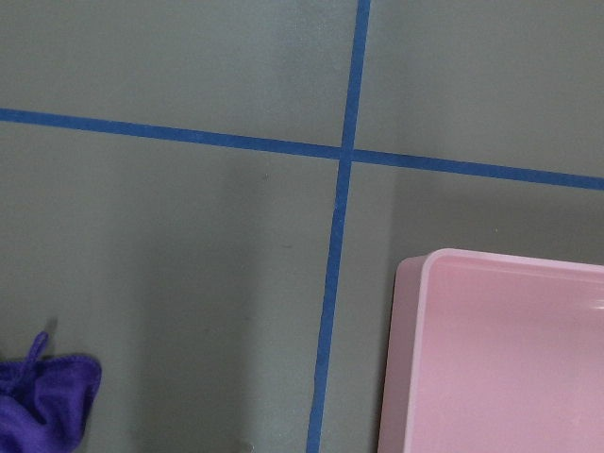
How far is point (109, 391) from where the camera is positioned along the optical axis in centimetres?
34.5

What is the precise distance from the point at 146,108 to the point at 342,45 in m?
0.165

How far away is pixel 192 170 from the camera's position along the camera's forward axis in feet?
1.148

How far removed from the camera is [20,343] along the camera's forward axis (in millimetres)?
346

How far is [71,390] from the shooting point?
1.059 feet

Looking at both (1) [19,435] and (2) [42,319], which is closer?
(1) [19,435]

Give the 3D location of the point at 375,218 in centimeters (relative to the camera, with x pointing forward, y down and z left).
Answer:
(35.0, -0.5, -5.8)

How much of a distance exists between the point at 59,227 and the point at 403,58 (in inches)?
12.12

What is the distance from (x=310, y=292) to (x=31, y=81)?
0.923 feet

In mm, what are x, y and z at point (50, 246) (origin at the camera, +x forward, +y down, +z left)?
(348, 17, 201)

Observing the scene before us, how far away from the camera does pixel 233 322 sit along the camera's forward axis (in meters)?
0.347

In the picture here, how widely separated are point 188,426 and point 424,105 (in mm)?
318

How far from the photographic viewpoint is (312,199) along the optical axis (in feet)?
1.148

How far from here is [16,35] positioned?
1.155ft

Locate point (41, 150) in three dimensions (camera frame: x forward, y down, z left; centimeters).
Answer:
(34.9, -6.0, 20.9)

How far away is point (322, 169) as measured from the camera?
35.1 centimetres

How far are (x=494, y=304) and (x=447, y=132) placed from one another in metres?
0.142

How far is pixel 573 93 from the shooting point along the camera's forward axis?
1.161ft

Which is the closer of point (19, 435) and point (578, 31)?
point (19, 435)
